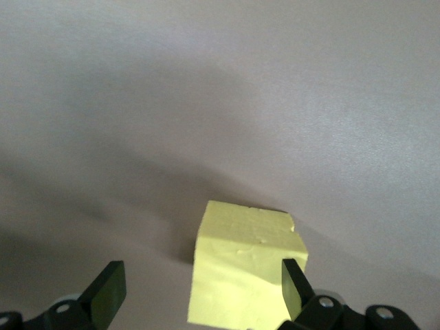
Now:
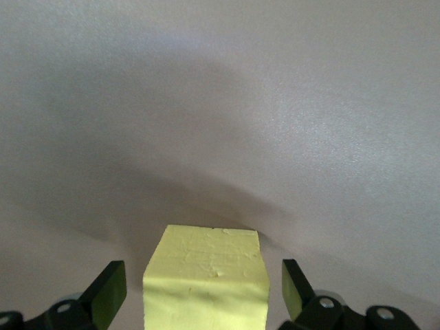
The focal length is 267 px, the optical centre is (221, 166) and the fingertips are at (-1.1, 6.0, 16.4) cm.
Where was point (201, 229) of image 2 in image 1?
[239, 206]
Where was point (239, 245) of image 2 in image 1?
[276, 222]
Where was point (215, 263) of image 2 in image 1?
[257, 233]
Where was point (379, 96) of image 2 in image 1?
[401, 90]
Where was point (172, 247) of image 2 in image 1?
[218, 217]
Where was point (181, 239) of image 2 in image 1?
[224, 212]
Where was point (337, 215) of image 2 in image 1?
[361, 200]
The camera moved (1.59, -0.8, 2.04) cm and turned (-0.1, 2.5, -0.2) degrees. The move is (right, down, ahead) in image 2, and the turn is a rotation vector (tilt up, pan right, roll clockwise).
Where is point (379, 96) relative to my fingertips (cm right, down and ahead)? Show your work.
Match in image 1: (401, 90)
Lens distortion: small
Corrected for the turn = (401, 90) rotated by (0.1, -2.5, 0.2) degrees = (385, 92)
Parallax in x = 385 - 379 = 6 px, too small to triangulate
Depth: about 16.4 cm
Right of the camera = (x - centre x) * depth / focal length = (379 - 221) * 16.4 / 267 = 9.7 cm
Down from the camera = (y - centre y) * depth / focal length = (96 - 166) * 16.4 / 267 = -4.3 cm
From the fingertips = (right, down, depth) - fingertips = (9.7, -4.3, 16.4) - (-1.1, 6.0, 16.4) = (10.8, -10.3, 0.0) cm
Between the fingers? no
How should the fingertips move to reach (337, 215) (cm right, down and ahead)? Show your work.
Match in image 1: (361, 200)
Lens distortion: small
Corrected for the turn = (361, 200) rotated by (0.1, -2.5, 0.2) degrees = (346, 199)
Parallax in y = 199 - 215 = -16 px
Pixels from centre = 199 - 166 = 33 px
Depth = (focal length * move down - pixels from centre * move ahead) / parallax = (267 * (-0.8) - 33 * 2.04) / (-16) = (-213.6 - 67.32) / (-16) = -280.92 / (-16) = 17.6 cm
Right of the camera = (x - centre x) * depth / focal length = (337 - 221) * 17.6 / 267 = 7.6 cm
Down from the camera = (y - centre y) * depth / focal length = (215 - 166) * 17.6 / 267 = 3.2 cm
From the fingertips = (right, down, depth) - fingertips = (7.6, 3.2, 17.6) - (-1.1, 6.0, 16.4) = (8.7, -2.8, 1.2) cm
Between the fingers? no
